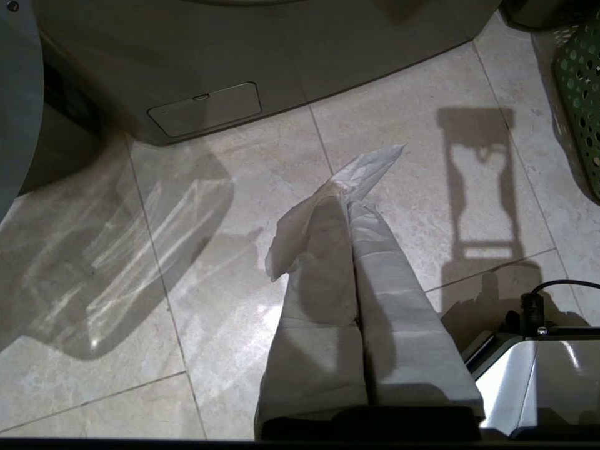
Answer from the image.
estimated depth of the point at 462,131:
699 millimeters.
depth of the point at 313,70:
597 millimeters.
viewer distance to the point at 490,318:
645 millimeters.
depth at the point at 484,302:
650 millimeters.
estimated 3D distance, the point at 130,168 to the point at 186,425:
425 millimeters.
